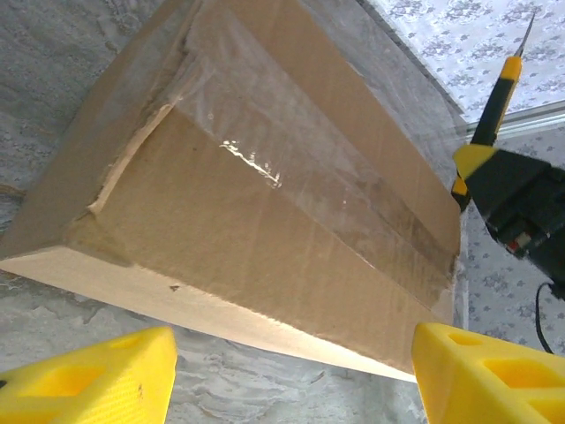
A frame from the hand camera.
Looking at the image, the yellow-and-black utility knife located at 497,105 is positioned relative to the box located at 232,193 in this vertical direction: up.
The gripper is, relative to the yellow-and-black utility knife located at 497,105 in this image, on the left.
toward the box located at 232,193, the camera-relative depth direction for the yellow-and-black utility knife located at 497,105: closer
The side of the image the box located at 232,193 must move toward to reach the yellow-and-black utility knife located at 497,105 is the right.
